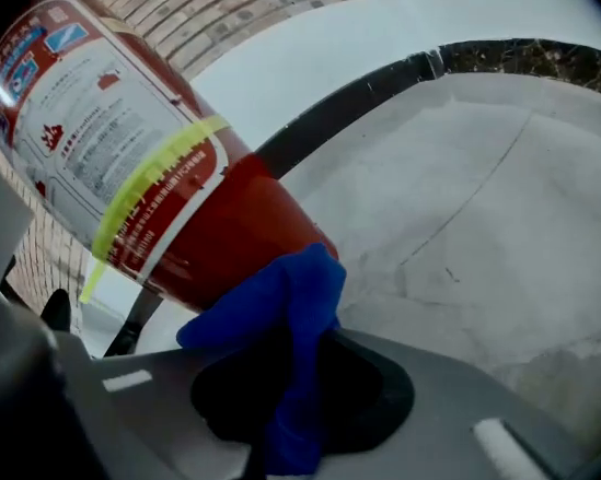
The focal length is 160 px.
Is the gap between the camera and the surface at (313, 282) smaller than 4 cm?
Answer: no
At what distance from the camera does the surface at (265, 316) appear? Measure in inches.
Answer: 3.7 in
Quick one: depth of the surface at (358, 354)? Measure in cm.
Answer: 6.0 cm
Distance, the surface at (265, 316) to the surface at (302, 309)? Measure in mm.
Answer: 23 mm
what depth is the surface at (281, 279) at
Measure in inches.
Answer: 3.7 in
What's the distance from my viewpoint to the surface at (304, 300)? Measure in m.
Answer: 0.094 m
